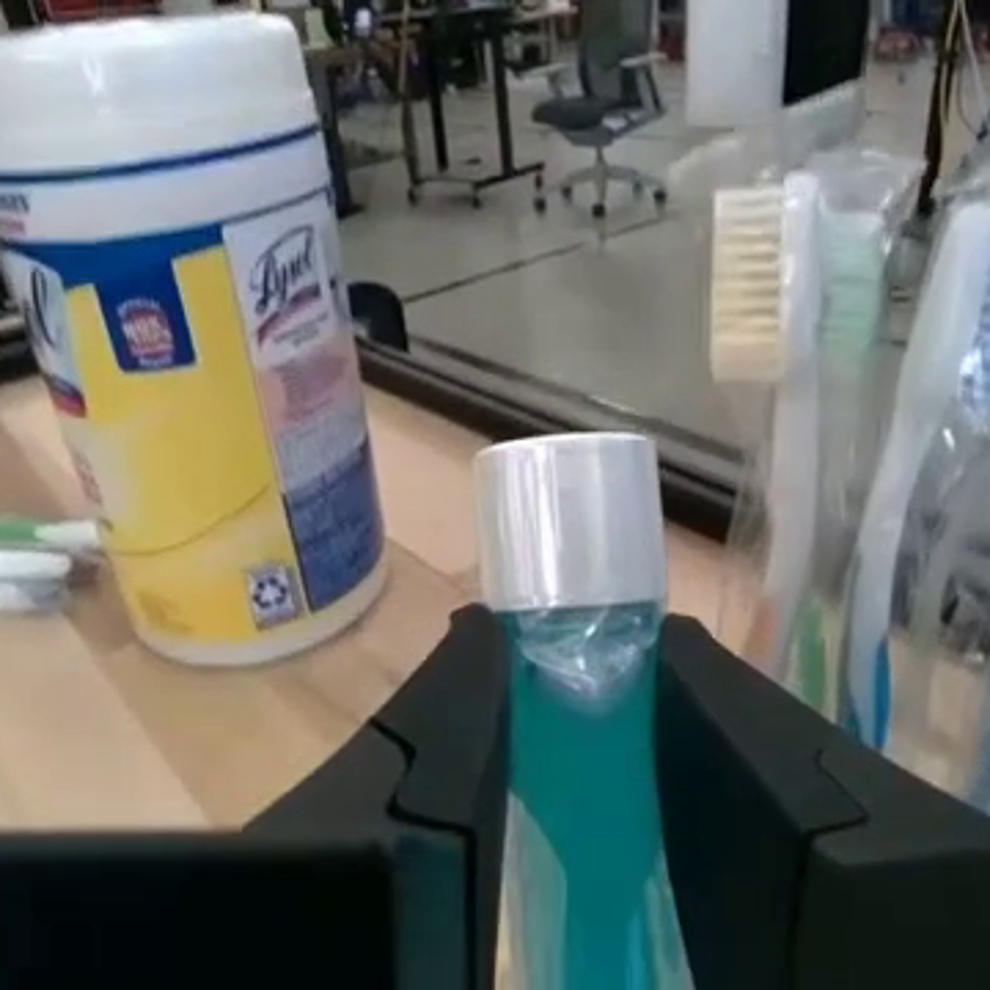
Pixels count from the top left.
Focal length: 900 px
Would the white cap at x=567, y=504 go between two walls 42 mm apart? -> Yes
